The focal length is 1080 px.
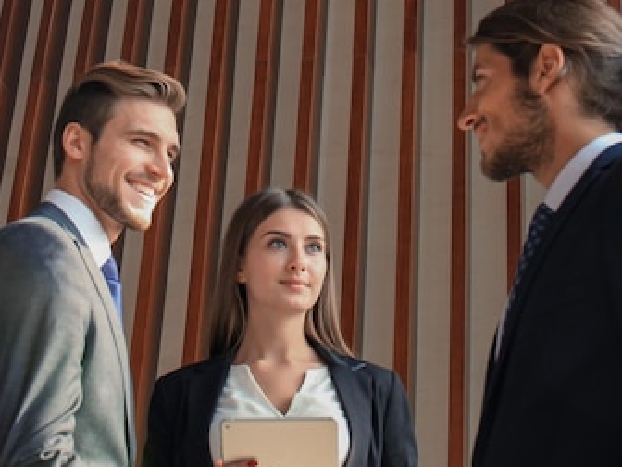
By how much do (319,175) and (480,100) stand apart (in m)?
2.42

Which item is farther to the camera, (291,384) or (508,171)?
(291,384)

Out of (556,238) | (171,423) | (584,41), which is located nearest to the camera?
(556,238)

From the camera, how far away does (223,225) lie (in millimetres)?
4023

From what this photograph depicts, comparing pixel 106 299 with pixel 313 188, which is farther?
pixel 313 188

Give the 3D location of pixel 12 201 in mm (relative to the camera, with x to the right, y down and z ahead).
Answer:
(-1136, -122, 4151)

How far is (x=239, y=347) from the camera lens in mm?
2265

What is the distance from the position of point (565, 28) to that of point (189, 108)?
9.27 feet

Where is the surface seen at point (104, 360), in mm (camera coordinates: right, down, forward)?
(-298, 183, 1565)

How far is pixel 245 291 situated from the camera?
7.76 feet

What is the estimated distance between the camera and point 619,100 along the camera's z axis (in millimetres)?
1505

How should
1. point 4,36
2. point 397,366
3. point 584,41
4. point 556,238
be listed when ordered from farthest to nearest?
point 4,36 > point 397,366 > point 584,41 > point 556,238

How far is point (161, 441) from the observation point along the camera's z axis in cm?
208

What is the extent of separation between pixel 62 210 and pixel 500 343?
32.2 inches

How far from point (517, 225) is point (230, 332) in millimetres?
1629

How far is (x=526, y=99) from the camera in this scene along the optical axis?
1519 millimetres

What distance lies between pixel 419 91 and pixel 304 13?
579mm

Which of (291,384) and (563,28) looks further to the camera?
(291,384)

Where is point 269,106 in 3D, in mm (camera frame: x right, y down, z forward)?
(-158, -480, 4140)

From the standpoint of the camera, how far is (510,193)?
12.2ft

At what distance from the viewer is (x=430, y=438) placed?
3530 mm

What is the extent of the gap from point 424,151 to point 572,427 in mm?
2798

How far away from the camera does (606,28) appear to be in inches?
60.4
